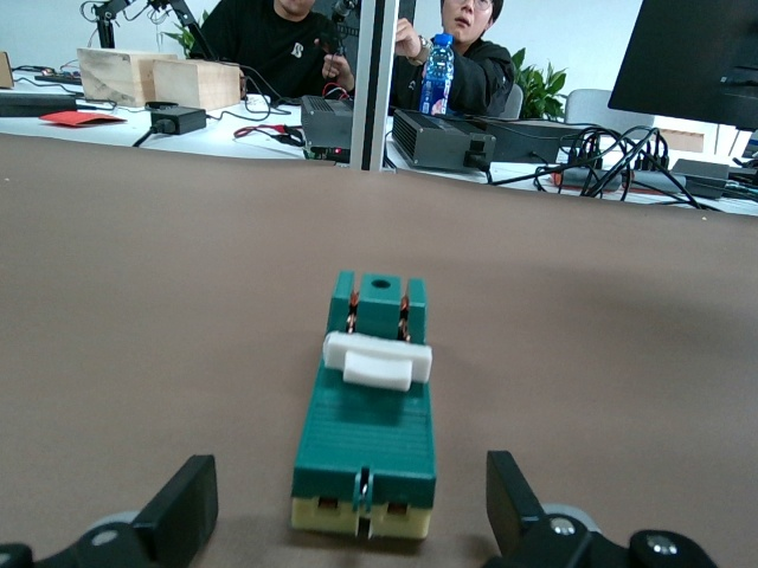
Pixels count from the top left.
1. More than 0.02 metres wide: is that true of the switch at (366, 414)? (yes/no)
Yes.
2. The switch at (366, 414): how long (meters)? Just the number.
0.103
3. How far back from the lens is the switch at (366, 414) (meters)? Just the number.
0.148
